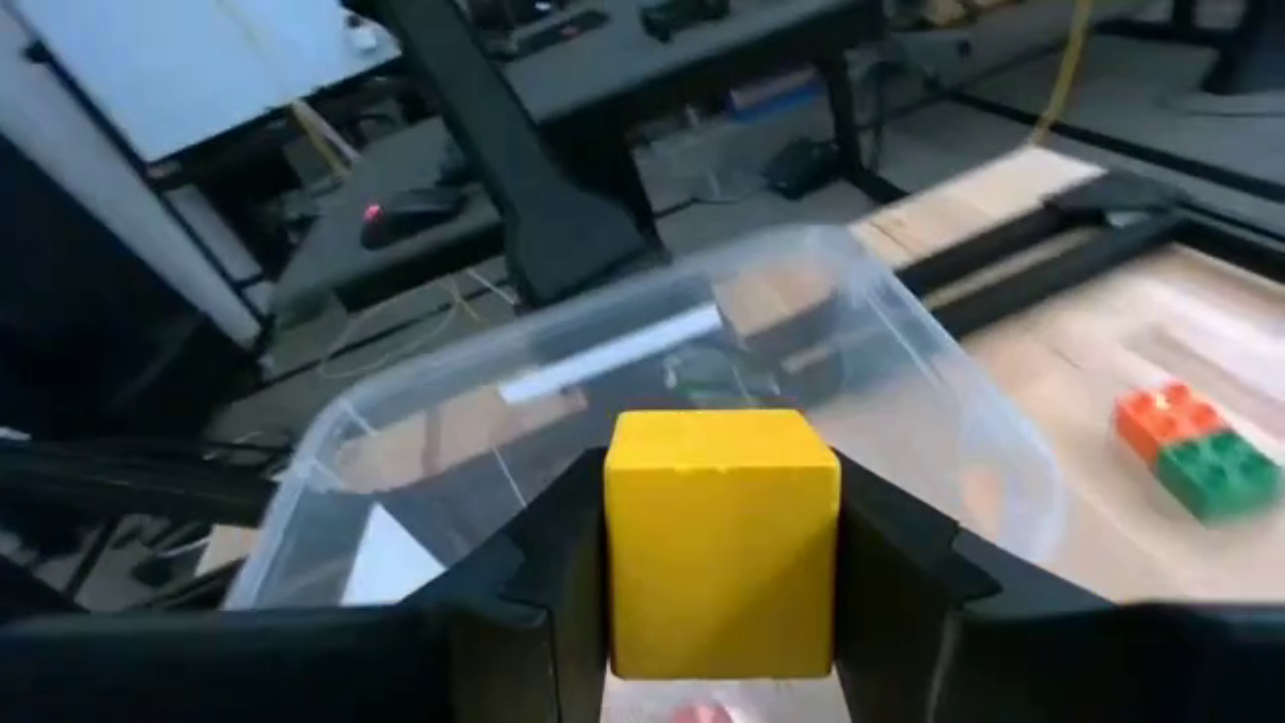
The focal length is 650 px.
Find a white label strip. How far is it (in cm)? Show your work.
Pixel: (663, 334)
Edges: (503, 397), (718, 313)
Span in pixels = sqrt((718 - 503)^2 + (397 - 313)^2) = 231 px
Actual span: about 10.8 cm
Depth = focal length * actual span / span in pixels = 650 * 10.8 / 231 = 30.4 cm
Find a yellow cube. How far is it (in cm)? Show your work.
Pixel: (719, 474)
Edges: (609, 544), (836, 544)
Span in pixels = 836 - 609 = 227 px
Actual span: about 2.9 cm
Depth = focal length * actual span / span in pixels = 650 * 2.9 / 227 = 8.3 cm
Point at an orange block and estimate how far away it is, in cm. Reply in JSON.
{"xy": [1167, 414], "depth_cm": 30.0}
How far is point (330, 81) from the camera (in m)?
2.46
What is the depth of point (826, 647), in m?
0.09
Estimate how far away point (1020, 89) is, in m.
2.57
